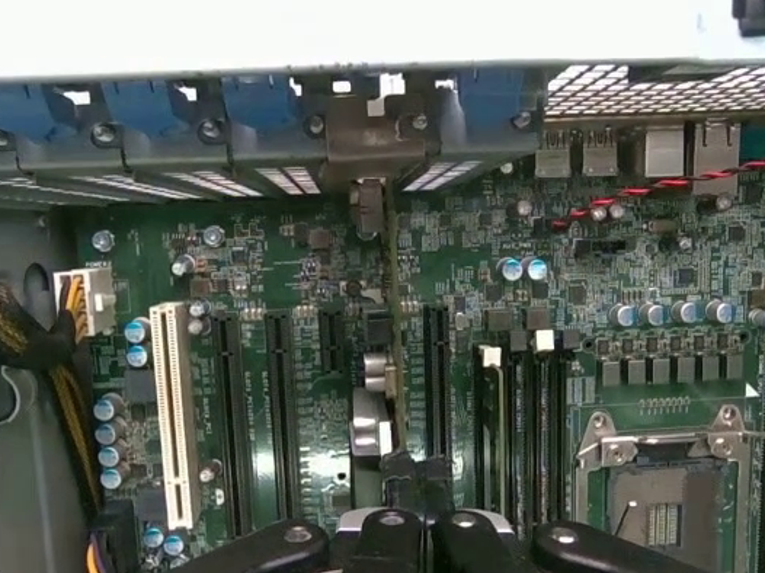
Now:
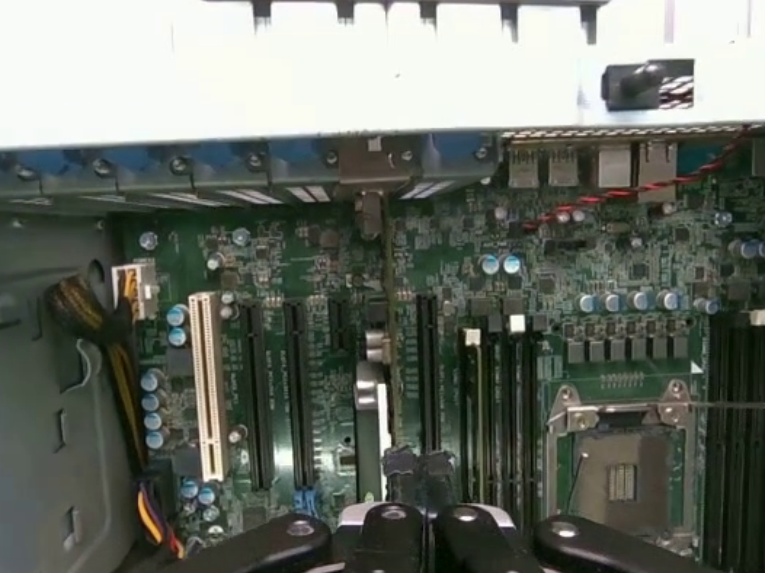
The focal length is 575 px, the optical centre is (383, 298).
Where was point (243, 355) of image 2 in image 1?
[217, 377]
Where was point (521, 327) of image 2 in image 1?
[549, 345]
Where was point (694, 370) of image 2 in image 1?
[749, 393]
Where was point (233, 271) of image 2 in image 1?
[205, 277]
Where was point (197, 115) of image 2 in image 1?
[92, 37]
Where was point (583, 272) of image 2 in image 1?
[620, 278]
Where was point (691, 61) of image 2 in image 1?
out of view
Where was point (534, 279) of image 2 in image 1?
[562, 287]
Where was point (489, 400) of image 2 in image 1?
[509, 430]
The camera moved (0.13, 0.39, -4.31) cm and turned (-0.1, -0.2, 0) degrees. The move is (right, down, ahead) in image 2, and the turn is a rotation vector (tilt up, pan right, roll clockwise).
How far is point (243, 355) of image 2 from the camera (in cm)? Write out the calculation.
Match in image 1: (217, 377)
Lens distortion: small
Without the rotation = (217, 377) rotated by (0.1, 0.2, 0) degrees = (219, 376)
Shift in x = 219 - 243 = -24 px
Pixels from centre = 219 - 383 = -164 px
Depth = (focal length · move right - pixels from centre · move ahead) / shift = (575 · 0.13 - (-164) · (-4.31)) / (-24) = (74.75 - 706.84) / (-24) = -632.09 / (-24) = 26.3 cm
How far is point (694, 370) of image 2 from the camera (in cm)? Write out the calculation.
Match in image 1: (749, 393)
Lens distortion: small
Without the rotation = (749, 393) rotated by (0.1, 0.2, 0) degrees = (752, 392)
Shift in x = 752 - 694 = 58 px
Pixels from centre = 752 - 383 = 369 px
Depth = (focal length · move right - pixels from centre · move ahead) / shift = (575 · 0.13 - 369 · (-4.31)) / 58 = (74.75 - (-1590.39)) / 58 = 1665.14 / 58 = 28.7 cm
